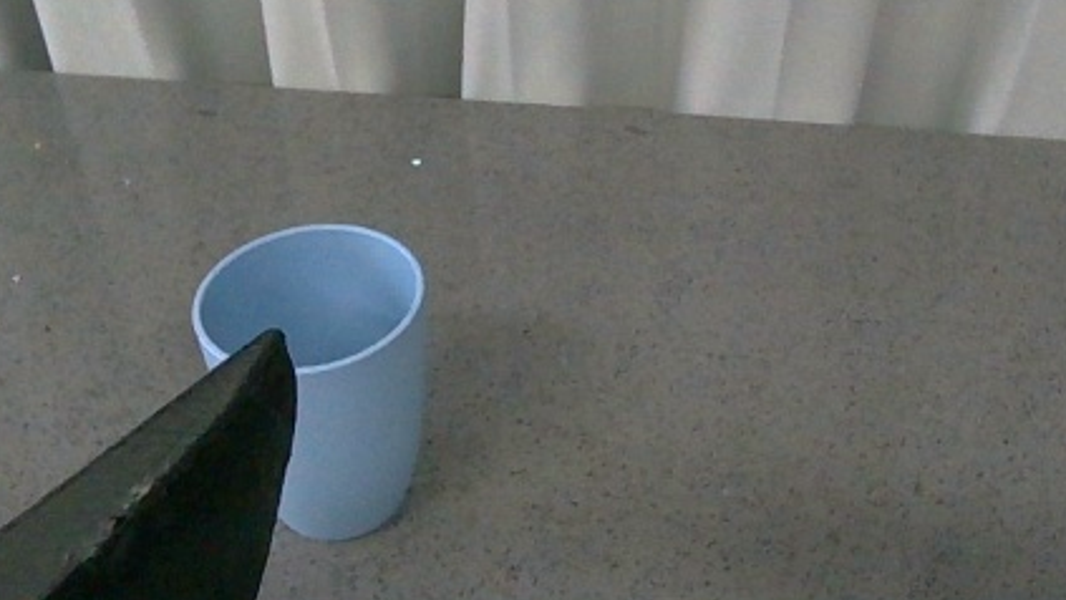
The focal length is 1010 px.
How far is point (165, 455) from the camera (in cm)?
7.8
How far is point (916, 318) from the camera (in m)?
0.514
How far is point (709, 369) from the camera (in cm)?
47.9
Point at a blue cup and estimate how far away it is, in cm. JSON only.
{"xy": [341, 288], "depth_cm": 39.7}
